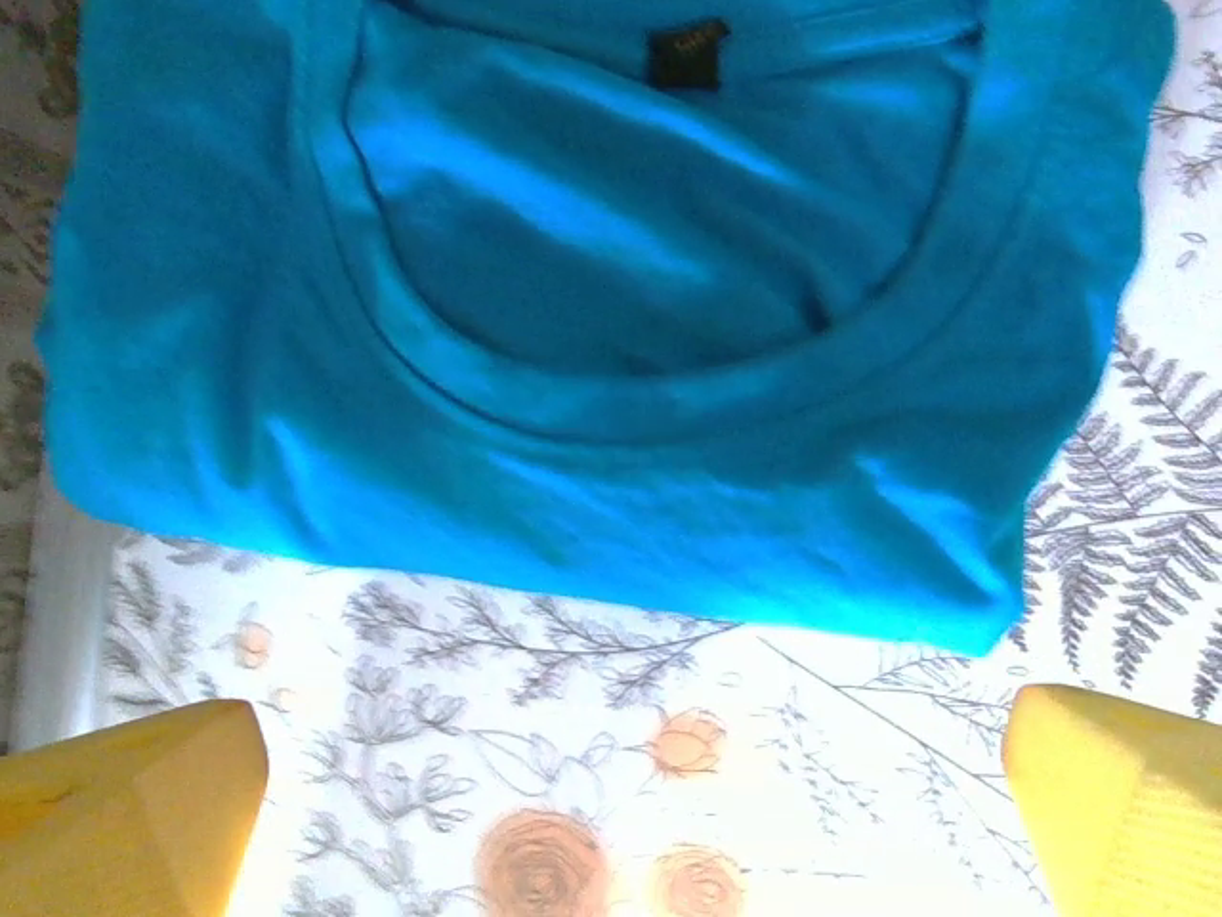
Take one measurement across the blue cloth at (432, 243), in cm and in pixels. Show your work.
Actual size ≈ 23.8 cm
Endpoints: (66, 196), (1111, 333)
Size in the image = √((1111 − 66)² + (333 − 196)²) = 1054 px
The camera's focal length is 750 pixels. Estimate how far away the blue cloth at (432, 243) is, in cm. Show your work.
Depth = focal length × actual size ÷ size in the image = 750 × 23.8 ÷ 1054 = 16.9 cm
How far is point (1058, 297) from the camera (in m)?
0.155
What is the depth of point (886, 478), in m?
0.152
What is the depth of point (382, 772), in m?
0.210
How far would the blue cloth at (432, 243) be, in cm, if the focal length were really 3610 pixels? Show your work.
Depth = focal length × actual size ÷ size in the image = 3610 × 23.8 ÷ 1054 = 81.5 cm
